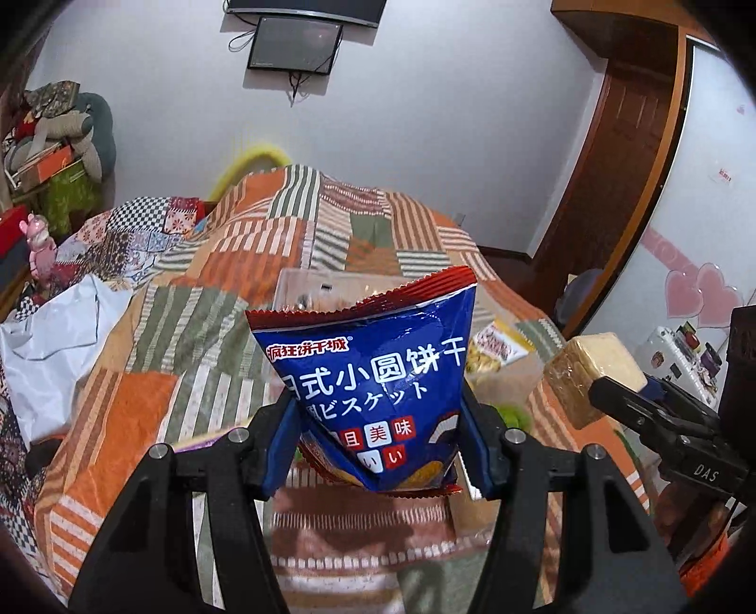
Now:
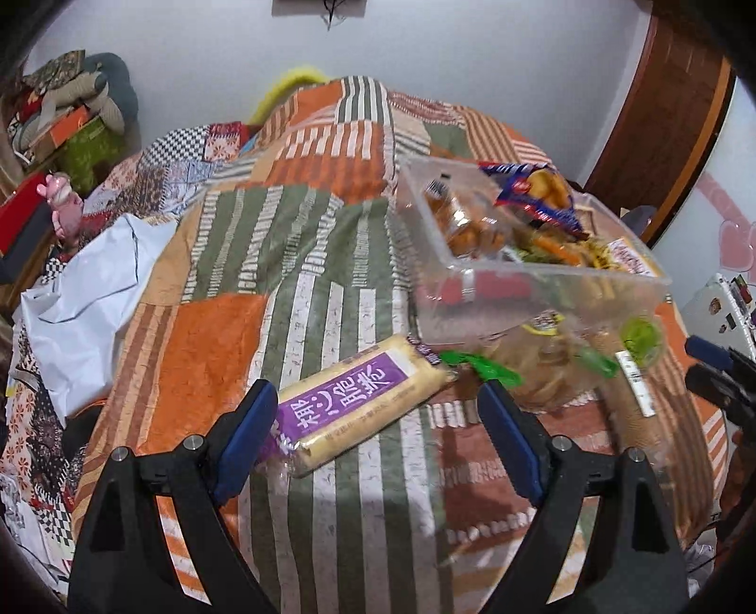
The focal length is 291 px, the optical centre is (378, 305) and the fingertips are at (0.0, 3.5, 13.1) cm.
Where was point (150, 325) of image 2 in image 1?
[102, 383]
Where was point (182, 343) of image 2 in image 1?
[123, 401]
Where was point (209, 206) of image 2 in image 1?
[149, 296]
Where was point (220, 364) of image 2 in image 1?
[146, 421]
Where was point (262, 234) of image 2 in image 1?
[181, 328]
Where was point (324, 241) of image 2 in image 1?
[221, 340]
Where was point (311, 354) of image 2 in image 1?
[201, 423]
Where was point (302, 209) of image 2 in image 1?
[212, 311]
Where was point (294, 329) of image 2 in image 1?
[191, 405]
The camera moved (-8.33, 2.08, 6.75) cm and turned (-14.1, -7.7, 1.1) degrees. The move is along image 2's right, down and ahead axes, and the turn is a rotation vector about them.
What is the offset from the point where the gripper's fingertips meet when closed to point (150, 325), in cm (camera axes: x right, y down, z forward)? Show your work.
In image 1: (102, 383)
Lens distortion: too large to triangulate
Depth by eye ~ 20.4 cm
Right of the camera ~ -20.8 cm
Down from the camera ~ 1.8 cm
From the fingertips = (right, down, depth) - fingertips = (-20.8, 1.8, 20.4) - (0.0, 3.5, 13.1) = (-20.8, -1.7, 7.3) cm
Between the fingers? no
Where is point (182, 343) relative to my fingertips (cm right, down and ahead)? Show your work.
In image 1: (123, 401)
Lens distortion: too large to triangulate
Depth by eye ~ 19.4 cm
Right of the camera ~ -15.8 cm
Down from the camera ~ 3.1 cm
From the fingertips = (right, down, depth) - fingertips = (-15.8, 3.1, 19.4) - (0.0, 3.5, 13.1) = (-15.8, -0.4, 6.3) cm
Between the fingers? no
